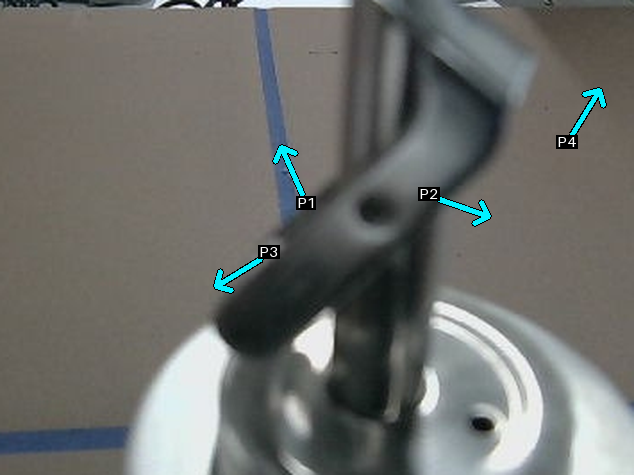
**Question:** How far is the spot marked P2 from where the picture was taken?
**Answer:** Approx. 43.8 cm

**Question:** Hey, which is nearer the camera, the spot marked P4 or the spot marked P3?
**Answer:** The spot marked P3

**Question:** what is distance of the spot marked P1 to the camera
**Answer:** Approx. 47.8 cm

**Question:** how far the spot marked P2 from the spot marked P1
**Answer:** Approx. 12.4 cm

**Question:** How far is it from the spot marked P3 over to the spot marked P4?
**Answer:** Approx. 31.7 cm

